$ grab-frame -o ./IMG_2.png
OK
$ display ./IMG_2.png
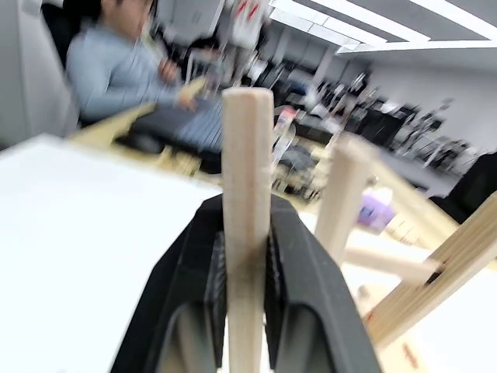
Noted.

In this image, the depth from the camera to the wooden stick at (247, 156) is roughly 0.063 m.
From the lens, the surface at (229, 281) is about 0.072 m away.
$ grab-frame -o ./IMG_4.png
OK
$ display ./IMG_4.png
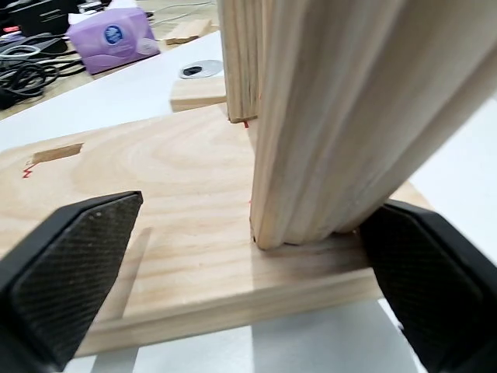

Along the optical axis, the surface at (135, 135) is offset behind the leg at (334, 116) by 0.097 m.
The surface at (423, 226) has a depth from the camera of 0.061 m.
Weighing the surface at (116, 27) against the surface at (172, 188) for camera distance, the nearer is the surface at (172, 188).
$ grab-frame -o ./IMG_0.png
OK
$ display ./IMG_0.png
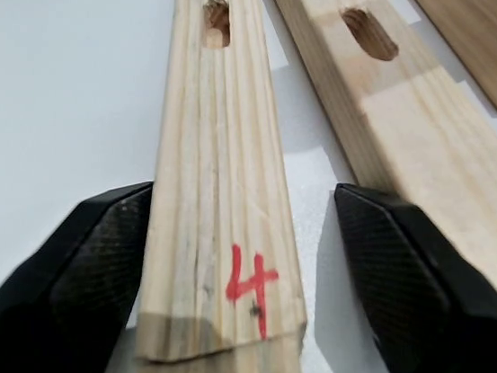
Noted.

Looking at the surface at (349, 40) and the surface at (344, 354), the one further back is the surface at (349, 40).
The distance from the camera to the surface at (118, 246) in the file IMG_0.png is 0.074 m.
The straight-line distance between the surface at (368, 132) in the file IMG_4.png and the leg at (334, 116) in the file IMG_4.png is 0.009 m.
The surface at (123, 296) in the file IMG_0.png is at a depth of 0.077 m.
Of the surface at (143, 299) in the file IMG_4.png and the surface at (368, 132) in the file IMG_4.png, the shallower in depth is the surface at (368, 132) in the file IMG_4.png.
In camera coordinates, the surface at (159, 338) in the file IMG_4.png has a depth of 0.092 m.
